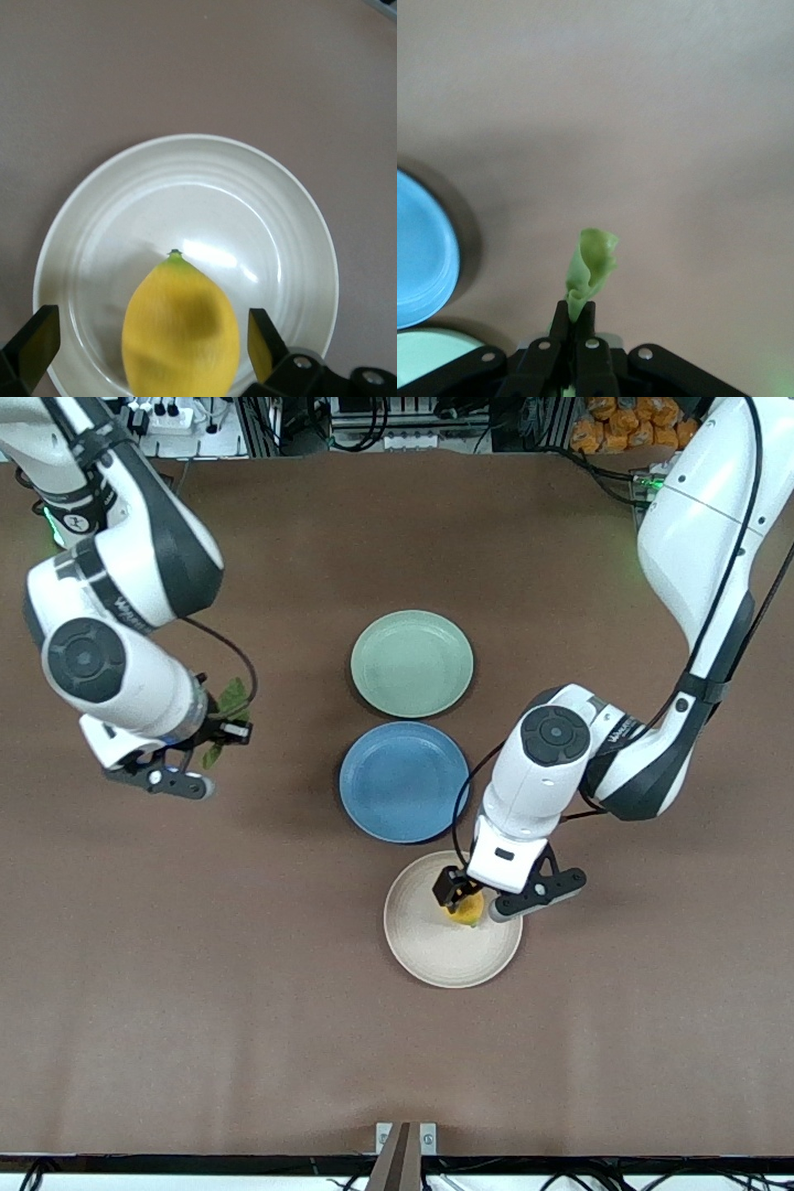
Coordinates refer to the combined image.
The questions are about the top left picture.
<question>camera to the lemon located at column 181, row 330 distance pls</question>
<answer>approx. 157 mm</answer>
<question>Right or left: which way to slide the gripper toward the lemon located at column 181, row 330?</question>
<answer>right</answer>
